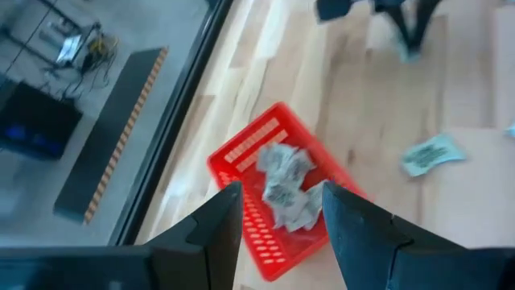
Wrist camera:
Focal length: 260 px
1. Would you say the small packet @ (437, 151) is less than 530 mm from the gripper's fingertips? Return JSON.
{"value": true}
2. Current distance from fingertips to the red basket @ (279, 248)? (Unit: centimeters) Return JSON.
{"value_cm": 19.0}
